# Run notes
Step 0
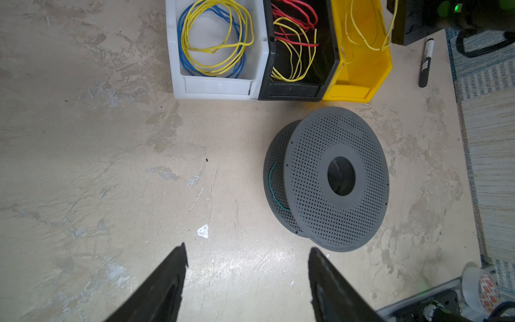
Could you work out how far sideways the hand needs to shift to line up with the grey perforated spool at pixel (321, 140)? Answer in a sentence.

Taken left-right from the claw, the grey perforated spool at pixel (321, 140) is located 110 millimeters right.

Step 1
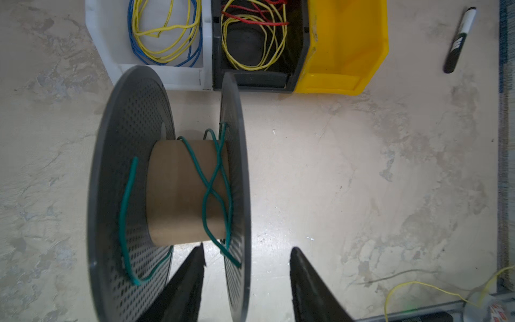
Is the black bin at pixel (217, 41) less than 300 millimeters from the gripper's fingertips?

yes

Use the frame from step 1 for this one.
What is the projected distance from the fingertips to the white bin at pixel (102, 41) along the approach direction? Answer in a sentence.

Only counting the approach direction, the white bin at pixel (102, 41) is forward of the fingertip plane by 161 millimeters.

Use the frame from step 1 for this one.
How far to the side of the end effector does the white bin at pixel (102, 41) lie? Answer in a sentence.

Laterally, the white bin at pixel (102, 41) lies away from the gripper tips by 150 millimeters left.

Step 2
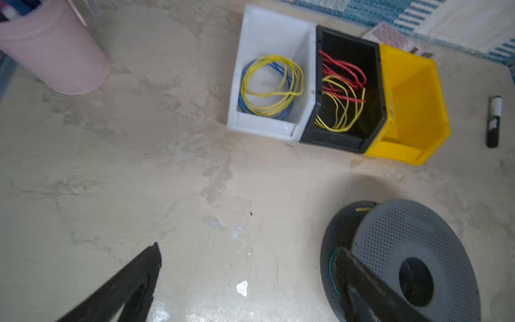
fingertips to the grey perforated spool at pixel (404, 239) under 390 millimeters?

yes

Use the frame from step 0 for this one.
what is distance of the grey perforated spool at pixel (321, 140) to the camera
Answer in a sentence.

Relative to the camera, the grey perforated spool at pixel (321, 140) sits at a depth of 261 millimeters.

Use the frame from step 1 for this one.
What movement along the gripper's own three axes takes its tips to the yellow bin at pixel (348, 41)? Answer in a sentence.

My fingers reach the yellow bin at pixel (348, 41) once I move 180 millimeters right, 113 millimeters up and 296 millimeters forward.

